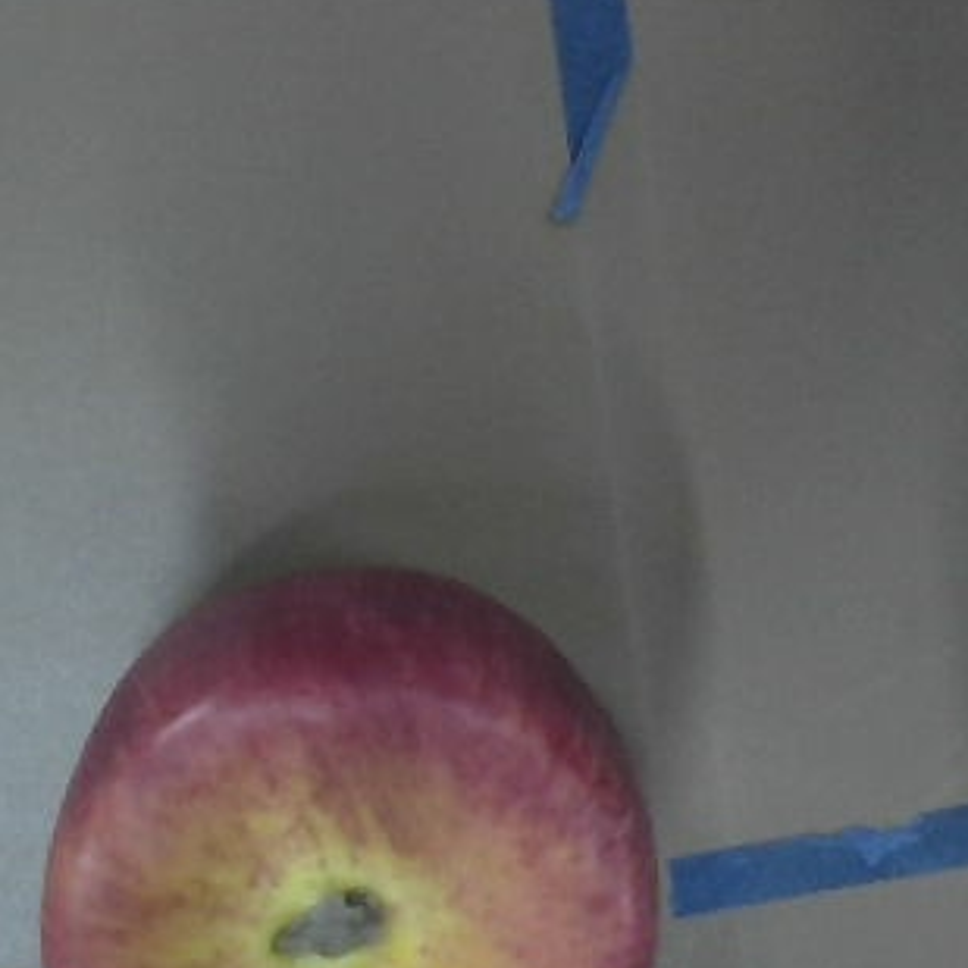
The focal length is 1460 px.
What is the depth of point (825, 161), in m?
0.195
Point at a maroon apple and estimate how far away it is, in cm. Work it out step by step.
Pixel: (352, 878)
Edges: (48, 889), (656, 889)
Apparent span = 656 − 48 = 608 px
Physical span ≈ 6.6 cm
Depth = focal length × physical span ÷ apparent span = 1460 × 6.6 ÷ 608 = 15.8 cm
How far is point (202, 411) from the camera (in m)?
0.200
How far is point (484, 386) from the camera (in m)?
0.201
